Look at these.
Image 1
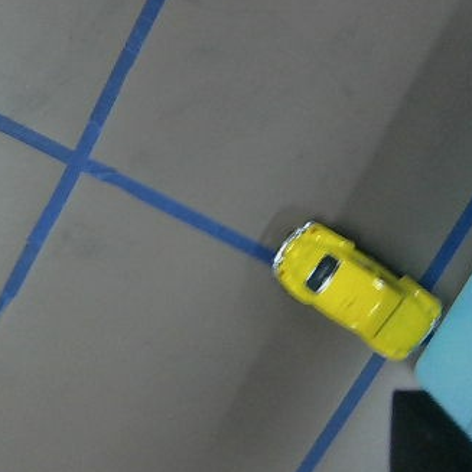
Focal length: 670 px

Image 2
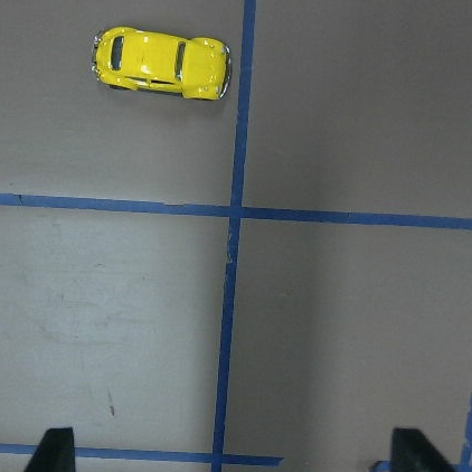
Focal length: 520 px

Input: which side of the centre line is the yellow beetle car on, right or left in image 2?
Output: left
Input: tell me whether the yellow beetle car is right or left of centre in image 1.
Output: right
